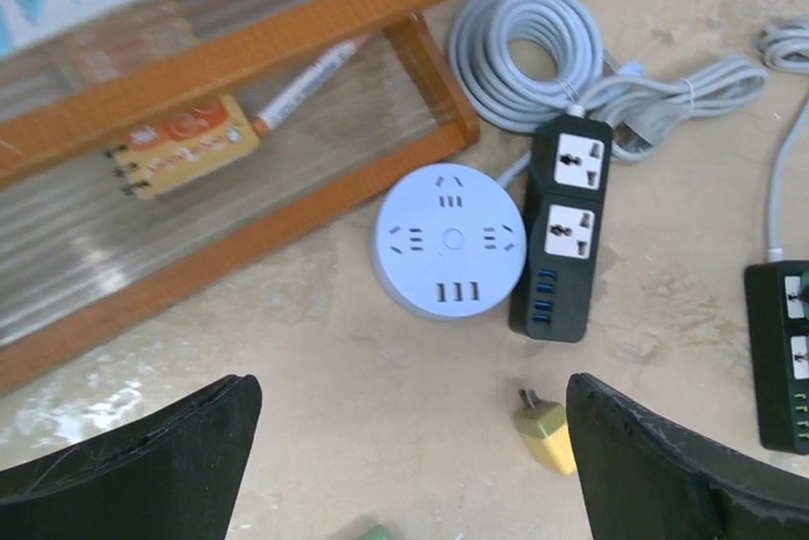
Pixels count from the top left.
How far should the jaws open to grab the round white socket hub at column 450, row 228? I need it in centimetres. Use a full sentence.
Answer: The round white socket hub at column 450, row 228 measures 10.8 cm across.
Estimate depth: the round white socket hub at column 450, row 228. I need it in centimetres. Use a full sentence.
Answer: The round white socket hub at column 450, row 228 appears at a camera distance of 37.2 cm.
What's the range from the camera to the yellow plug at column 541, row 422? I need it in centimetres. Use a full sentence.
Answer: In this image, the depth of the yellow plug at column 541, row 422 is roughly 36.5 cm.
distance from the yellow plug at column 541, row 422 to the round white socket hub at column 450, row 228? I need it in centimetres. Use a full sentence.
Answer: The Euclidean distance from the yellow plug at column 541, row 422 to the round white socket hub at column 450, row 228 measures 14.6 cm.
